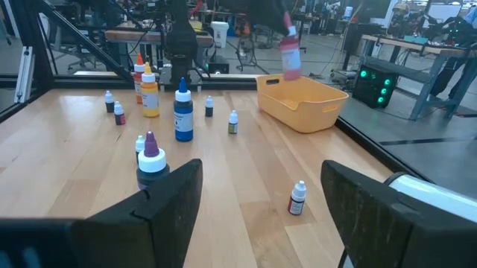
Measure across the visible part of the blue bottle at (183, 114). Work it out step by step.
Physical size ≈ 11.3 cm
Edges: (183, 78), (183, 141)
Size in pixels = 141 − 78 = 63 px
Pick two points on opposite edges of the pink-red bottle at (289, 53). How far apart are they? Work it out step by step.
Physical size ≈ 9.5 cm
Edges: (288, 27), (291, 80)
Size in pixels = √((291 − 288)² + (80 − 27)²) = 53 px
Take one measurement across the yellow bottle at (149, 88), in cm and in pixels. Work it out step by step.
Physical size ≈ 11.7 cm
Edges: (147, 62), (152, 117)
Size in pixels = √((152 − 147)² + (117 − 62)²) = 55 px
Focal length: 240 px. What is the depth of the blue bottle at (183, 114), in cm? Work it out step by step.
Distance from the camera = focal length × physical size ÷ size in pixels = 240 × 11.3 ÷ 63 = 43.0 cm
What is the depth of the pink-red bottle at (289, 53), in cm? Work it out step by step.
Distance from the camera = focal length × physical size ÷ size in pixels = 240 × 9.5 ÷ 53 = 43.0 cm
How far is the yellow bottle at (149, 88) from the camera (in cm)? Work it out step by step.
Distance from the camera = focal length × physical size ÷ size in pixels = 240 × 11.7 ÷ 55 = 51.1 cm
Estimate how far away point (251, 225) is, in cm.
29.0
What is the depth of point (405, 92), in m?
3.105
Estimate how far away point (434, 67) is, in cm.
257.9
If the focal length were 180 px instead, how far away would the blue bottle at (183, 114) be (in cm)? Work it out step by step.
Distance from the camera = focal length × physical size ÷ size in pixels = 180 × 11.3 ÷ 63 = 32.3 cm
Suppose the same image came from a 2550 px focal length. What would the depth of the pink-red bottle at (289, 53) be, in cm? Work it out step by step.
Distance from the camera = focal length × physical size ÷ size in pixels = 2550 × 9.5 ÷ 53 = 457.1 cm
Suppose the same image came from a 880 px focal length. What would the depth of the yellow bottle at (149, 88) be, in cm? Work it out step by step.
Distance from the camera = focal length × physical size ÷ size in pixels = 880 × 11.7 ÷ 55 = 187.2 cm
